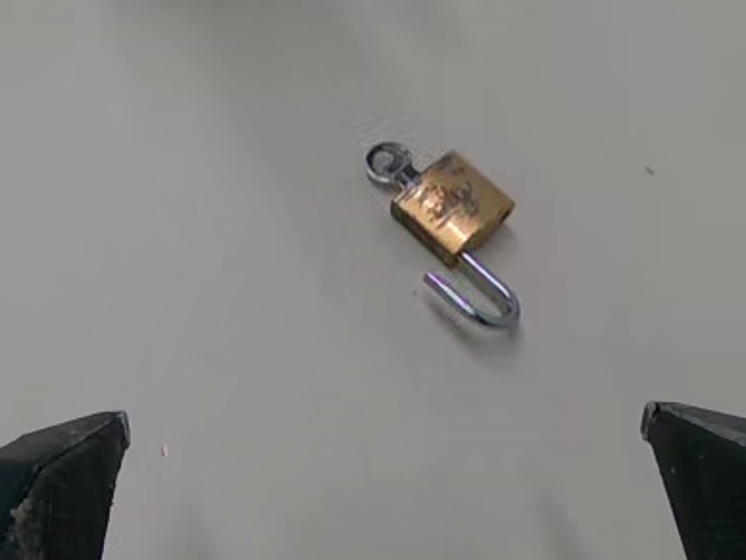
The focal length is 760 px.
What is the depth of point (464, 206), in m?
0.197
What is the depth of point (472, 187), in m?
0.200
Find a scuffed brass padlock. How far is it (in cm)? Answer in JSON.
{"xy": [447, 201], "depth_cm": 19.7}
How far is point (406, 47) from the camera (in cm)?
22.7
